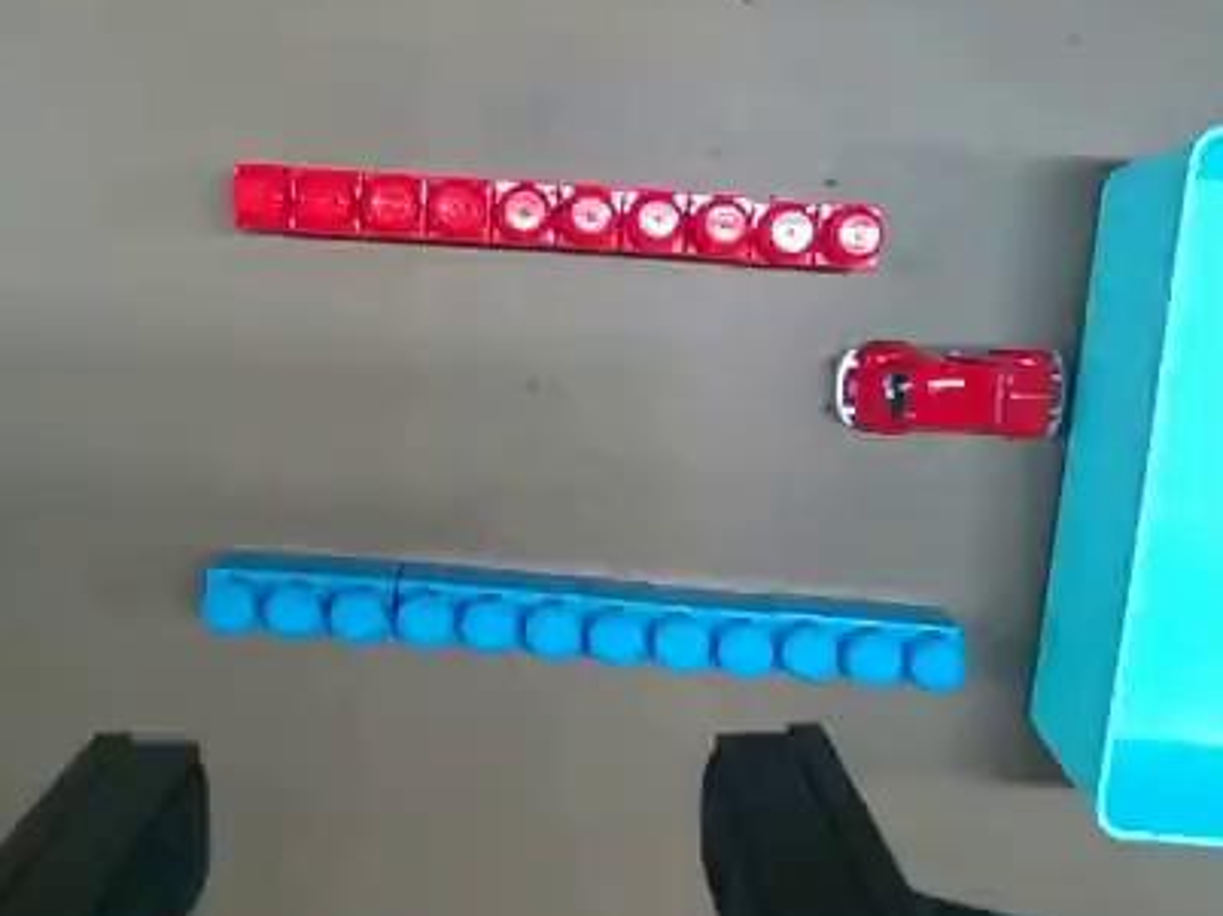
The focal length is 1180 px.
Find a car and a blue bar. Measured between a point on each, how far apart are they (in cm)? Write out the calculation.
Car: at (947, 394), depth ≈ 58.9 cm
Blue bar: at (585, 622), depth ≈ 55.8 cm
Difference across the image ≈ 21.2 cm
Depth difference = 58.9 - 55.8 = 3.1 cm
Distance = √(difference across the image² + depth difference²) = √(21.2² + 3.1²) = 21.4 cm
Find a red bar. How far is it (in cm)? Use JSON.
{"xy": [561, 214], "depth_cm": 54.7}
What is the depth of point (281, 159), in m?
0.60
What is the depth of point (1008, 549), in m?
0.61
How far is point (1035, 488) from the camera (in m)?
0.61
